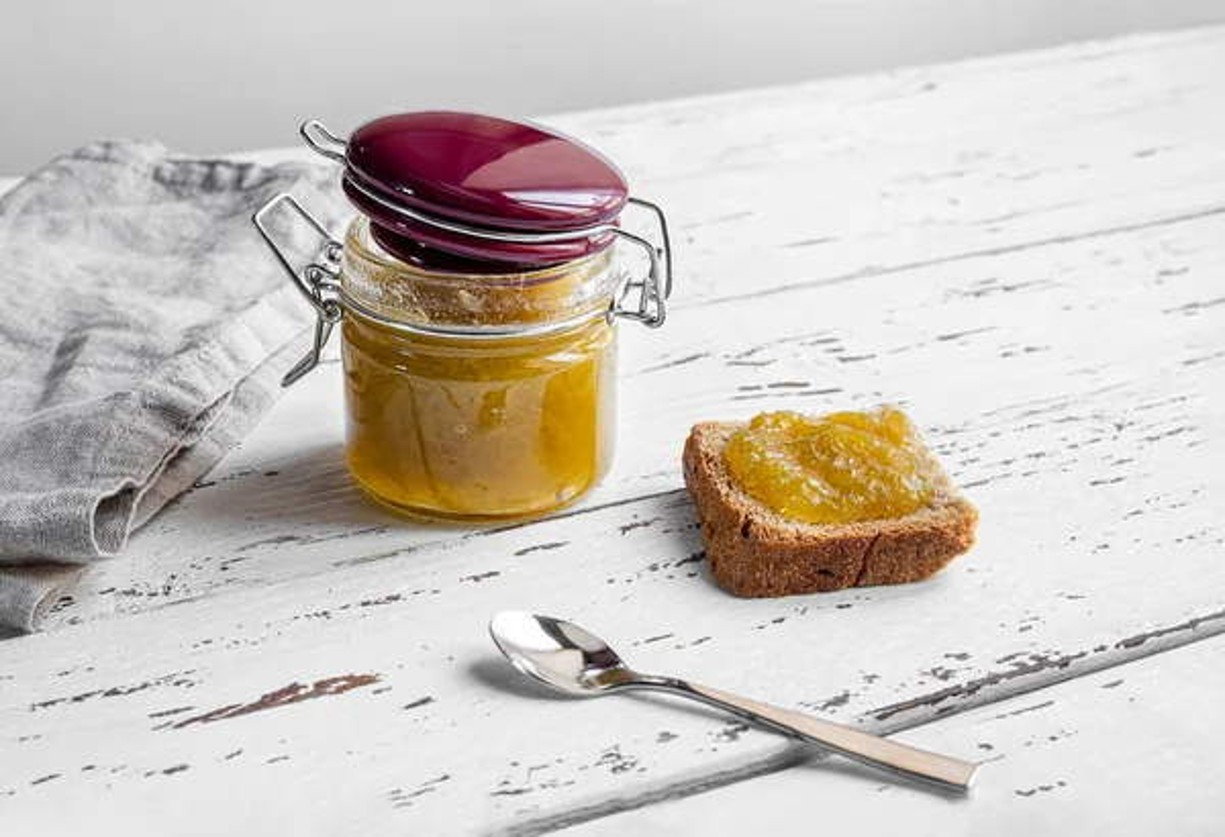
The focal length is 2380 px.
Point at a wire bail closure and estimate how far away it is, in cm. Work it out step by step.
Position in the image: (337, 301)
Edges: (272, 252), (668, 280)
Size in pixels = √((668 - 272)² + (280 - 252)²) = 397 px
Physical size ≈ 12.0 cm
Depth = focal length × physical size / size in pixels = 2380 × 12.0 / 397 = 71.9 cm
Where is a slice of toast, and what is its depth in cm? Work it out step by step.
Position in the image: (813, 546)
Edges: (699, 515), (960, 554)
Size in pixels = √((960 - 699)² + (554 - 515)²) = 264 px
Physical size ≈ 7.4 cm
Depth = focal length × physical size / size in pixels = 2380 × 7.4 / 264 = 66.7 cm
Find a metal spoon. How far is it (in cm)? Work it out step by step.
Position in the image: (609, 674)
Edges: (491, 633), (972, 780)
Size in pixels = √((972 - 491)² + (780 - 633)²) = 503 px
Physical size ≈ 13.4 cm
Depth = focal length × physical size / size in pixels = 2380 × 13.4 / 503 = 63.4 cm
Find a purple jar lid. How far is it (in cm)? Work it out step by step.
Position in the image: (480, 190)
Edges: (309, 137), (623, 207)
Size in pixels = √((623 - 309)² + (207 - 137)²) = 322 px
Physical size ≈ 8.9 cm
Depth = focal length × physical size / size in pixels = 2380 × 8.9 / 322 = 65.8 cm
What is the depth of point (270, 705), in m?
0.62
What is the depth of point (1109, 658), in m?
0.65
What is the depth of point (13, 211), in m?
0.87
